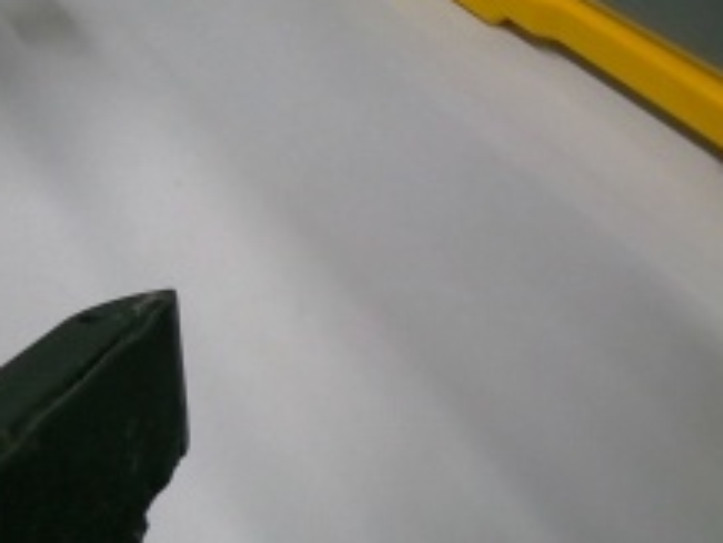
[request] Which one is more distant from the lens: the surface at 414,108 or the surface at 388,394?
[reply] The surface at 414,108.
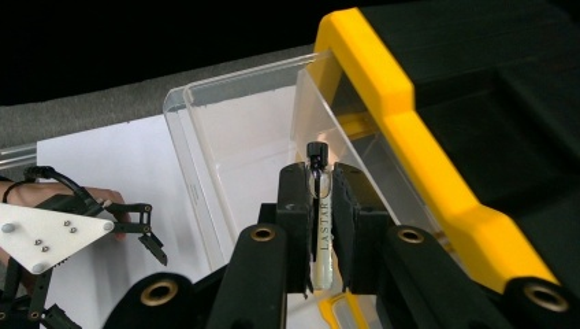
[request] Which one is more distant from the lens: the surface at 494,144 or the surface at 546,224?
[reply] The surface at 494,144.
